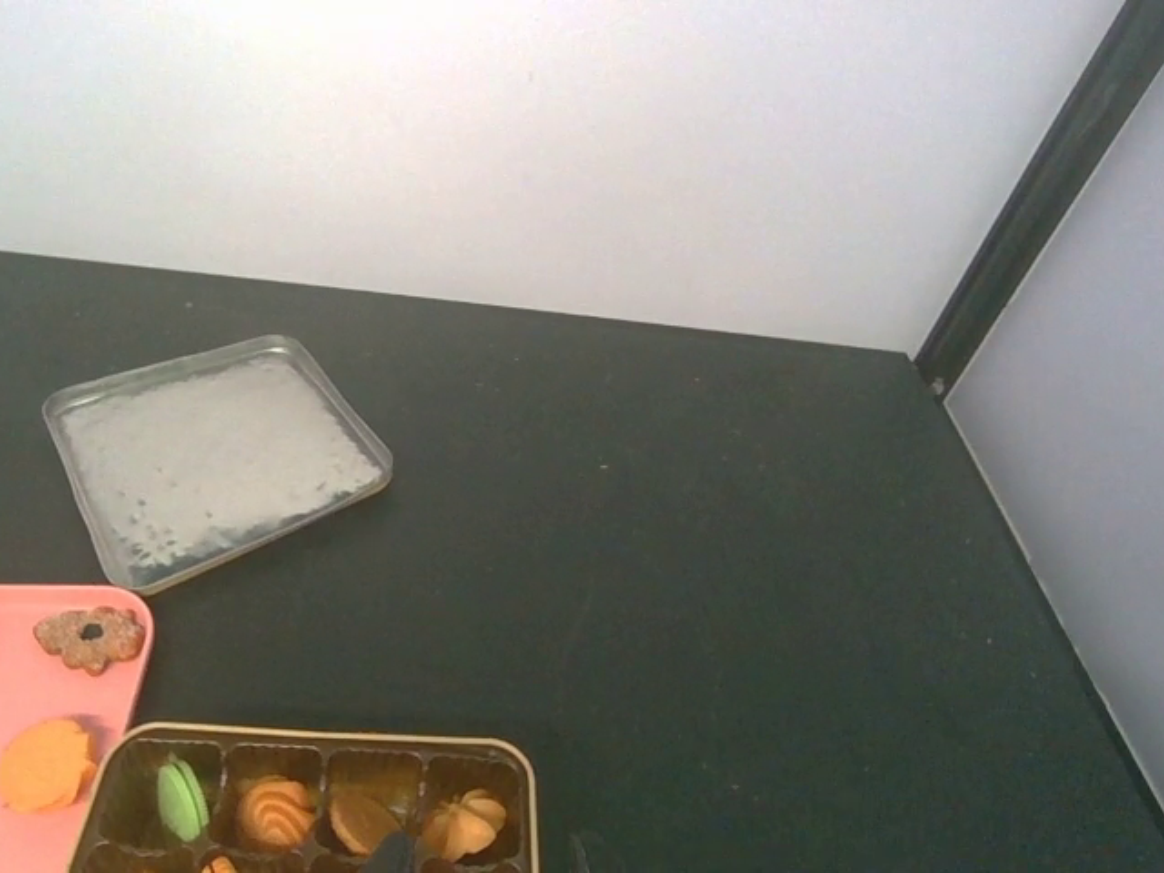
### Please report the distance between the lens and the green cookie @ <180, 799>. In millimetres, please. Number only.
322

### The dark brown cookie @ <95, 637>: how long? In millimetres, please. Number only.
51

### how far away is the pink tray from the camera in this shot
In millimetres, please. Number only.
392

